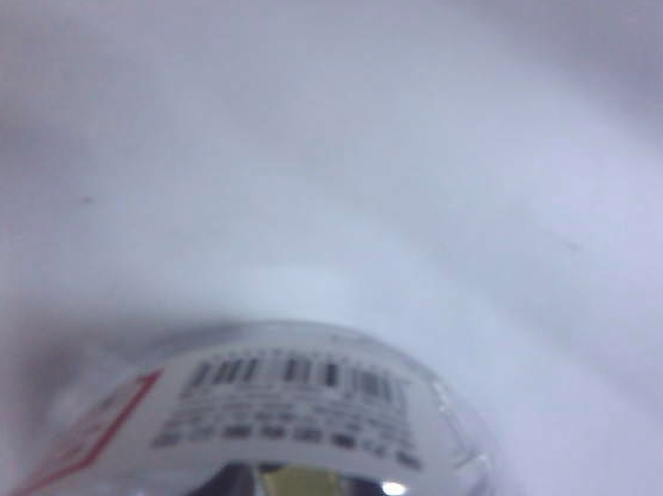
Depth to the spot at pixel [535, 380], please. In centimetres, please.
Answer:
~10.1 centimetres
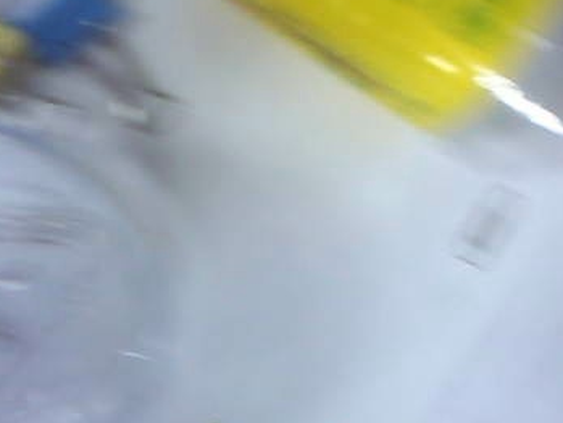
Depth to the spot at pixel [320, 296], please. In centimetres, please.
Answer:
~22.5 centimetres
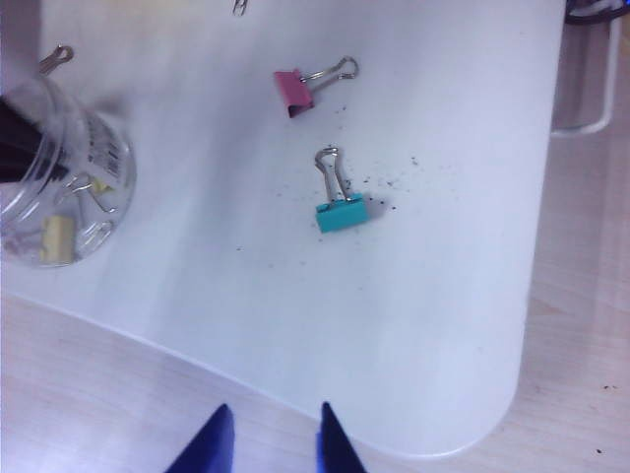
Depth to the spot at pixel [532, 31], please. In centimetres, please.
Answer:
~24.9 centimetres
